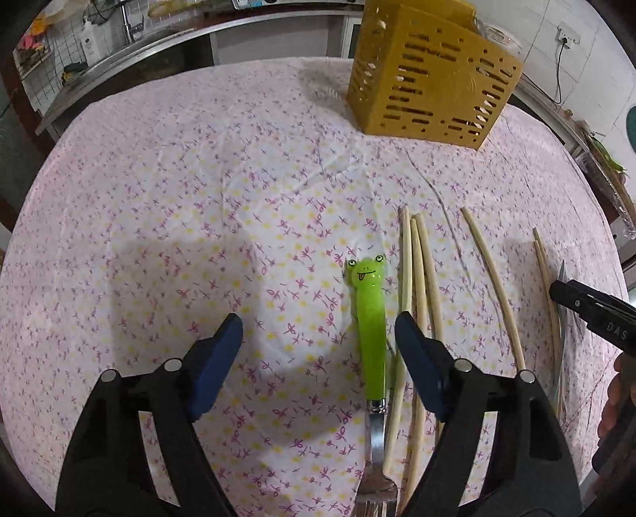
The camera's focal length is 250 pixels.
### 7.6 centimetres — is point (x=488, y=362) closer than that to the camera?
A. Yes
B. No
B

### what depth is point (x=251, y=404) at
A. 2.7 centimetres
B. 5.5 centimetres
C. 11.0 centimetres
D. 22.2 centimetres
C

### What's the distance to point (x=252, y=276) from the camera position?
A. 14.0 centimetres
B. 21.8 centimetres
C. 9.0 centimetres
A

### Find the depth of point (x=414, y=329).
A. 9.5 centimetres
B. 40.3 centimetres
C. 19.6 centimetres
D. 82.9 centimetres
A

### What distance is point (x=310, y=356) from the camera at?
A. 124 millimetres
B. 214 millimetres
A

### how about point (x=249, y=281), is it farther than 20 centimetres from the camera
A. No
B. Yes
A

